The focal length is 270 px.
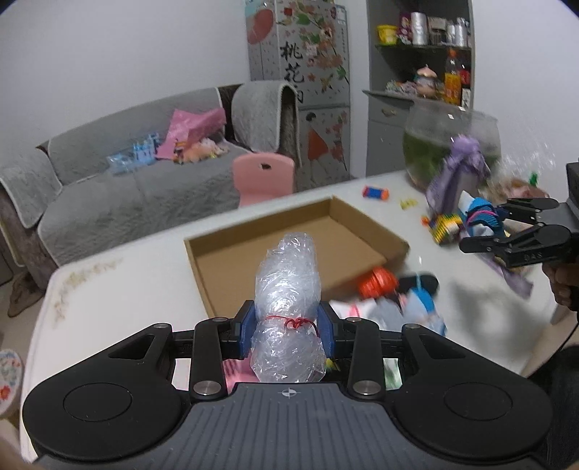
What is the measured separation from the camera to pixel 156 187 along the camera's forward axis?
3.598ft

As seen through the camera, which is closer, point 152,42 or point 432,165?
point 432,165

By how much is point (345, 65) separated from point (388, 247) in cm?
145.7

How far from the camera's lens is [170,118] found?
1.398m

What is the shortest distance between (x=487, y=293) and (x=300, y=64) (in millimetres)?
1437

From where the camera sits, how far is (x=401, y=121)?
124.9 centimetres

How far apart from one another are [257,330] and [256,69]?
72.02 inches

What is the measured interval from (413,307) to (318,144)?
145.9cm

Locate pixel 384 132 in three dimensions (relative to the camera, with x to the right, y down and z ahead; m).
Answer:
(0.549, -0.651, 1.389)

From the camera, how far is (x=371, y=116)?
143.1 centimetres

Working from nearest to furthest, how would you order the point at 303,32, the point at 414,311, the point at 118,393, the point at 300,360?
1. the point at 118,393
2. the point at 300,360
3. the point at 414,311
4. the point at 303,32

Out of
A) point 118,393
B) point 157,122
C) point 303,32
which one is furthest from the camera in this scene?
point 157,122

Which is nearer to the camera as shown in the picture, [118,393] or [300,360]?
[118,393]

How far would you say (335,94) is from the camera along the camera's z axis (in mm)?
1456

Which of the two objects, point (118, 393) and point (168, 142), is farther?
point (168, 142)

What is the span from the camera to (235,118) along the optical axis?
1.424 m

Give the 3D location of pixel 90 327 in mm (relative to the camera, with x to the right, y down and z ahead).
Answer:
(-334, 138, 352)

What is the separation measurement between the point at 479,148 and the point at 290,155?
102.3cm

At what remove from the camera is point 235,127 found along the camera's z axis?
1.482m

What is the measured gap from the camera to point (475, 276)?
40.8 centimetres

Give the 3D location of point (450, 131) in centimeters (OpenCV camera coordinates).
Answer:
(39.3, -27.8, 53.1)

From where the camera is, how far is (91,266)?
19.20 inches

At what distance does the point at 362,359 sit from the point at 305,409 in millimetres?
33
